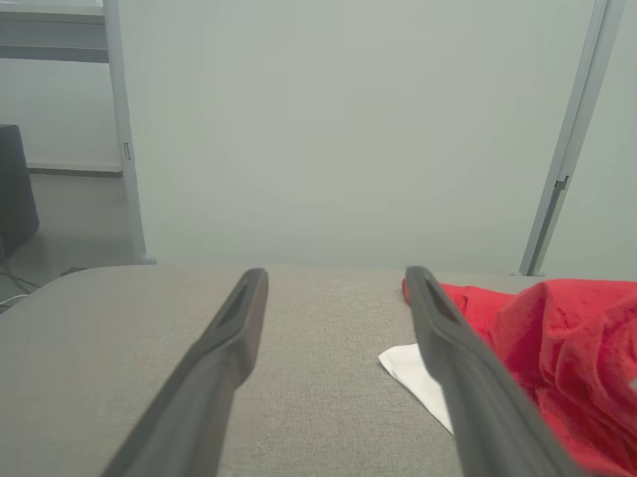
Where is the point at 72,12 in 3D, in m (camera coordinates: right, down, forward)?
(-0.483, -0.445, 0.703)

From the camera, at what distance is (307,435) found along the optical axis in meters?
0.26

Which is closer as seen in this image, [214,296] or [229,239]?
[214,296]

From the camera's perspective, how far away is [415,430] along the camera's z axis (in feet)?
0.86

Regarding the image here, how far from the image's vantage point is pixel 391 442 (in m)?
0.25

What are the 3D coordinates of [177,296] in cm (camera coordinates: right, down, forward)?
(-17.6, 7.3, 44.3)

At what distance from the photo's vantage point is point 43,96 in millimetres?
2669

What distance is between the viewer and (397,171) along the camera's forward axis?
0.80 metres

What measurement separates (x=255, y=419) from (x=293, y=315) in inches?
5.71

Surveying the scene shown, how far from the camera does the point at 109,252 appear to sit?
1.55 m

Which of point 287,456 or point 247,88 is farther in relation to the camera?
point 247,88

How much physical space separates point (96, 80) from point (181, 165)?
2.47 meters

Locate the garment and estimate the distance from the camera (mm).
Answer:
(598, 351), 216 mm

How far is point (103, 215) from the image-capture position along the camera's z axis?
197.7cm

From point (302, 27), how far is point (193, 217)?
1.543ft

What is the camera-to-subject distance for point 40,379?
12.11 inches

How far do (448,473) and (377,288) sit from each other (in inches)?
10.54

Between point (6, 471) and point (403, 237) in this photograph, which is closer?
point (6, 471)
